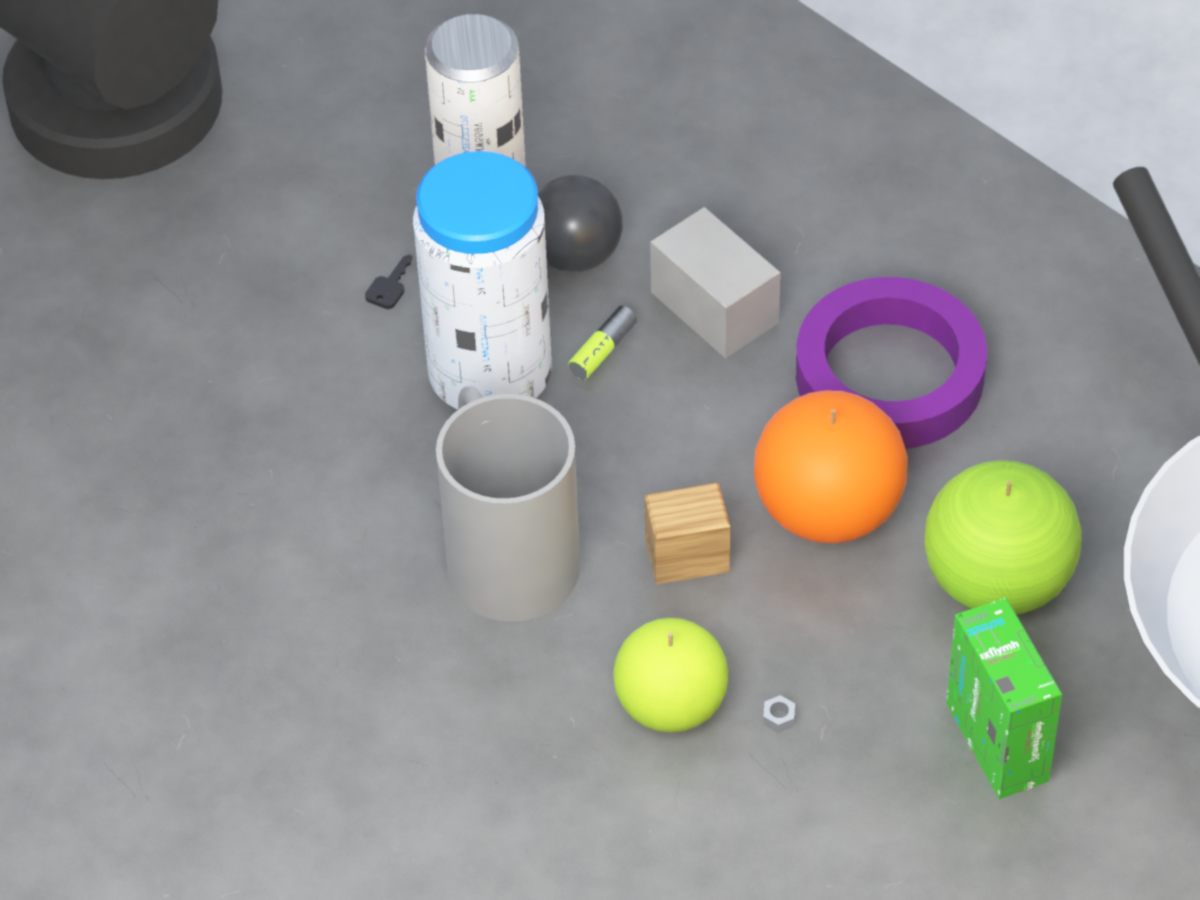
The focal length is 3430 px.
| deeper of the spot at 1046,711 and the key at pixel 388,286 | The key at pixel 388,286 |
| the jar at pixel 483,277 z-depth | 1.84 metres |
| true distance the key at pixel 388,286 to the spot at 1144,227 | 0.44 metres |
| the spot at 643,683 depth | 1.78 metres |
